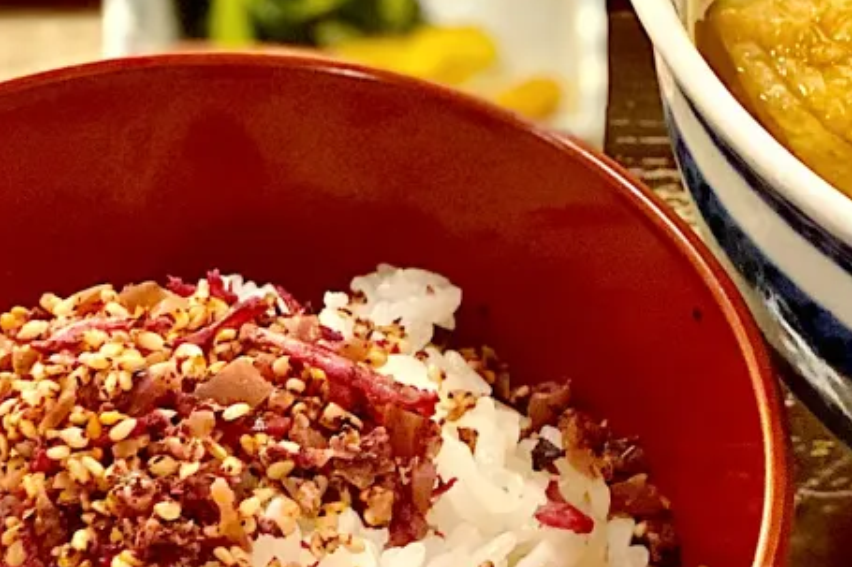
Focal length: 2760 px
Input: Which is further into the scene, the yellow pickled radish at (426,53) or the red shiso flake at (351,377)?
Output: the yellow pickled radish
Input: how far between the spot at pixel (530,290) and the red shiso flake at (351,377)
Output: 1.1 inches
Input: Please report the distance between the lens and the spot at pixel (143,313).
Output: 11.7 inches
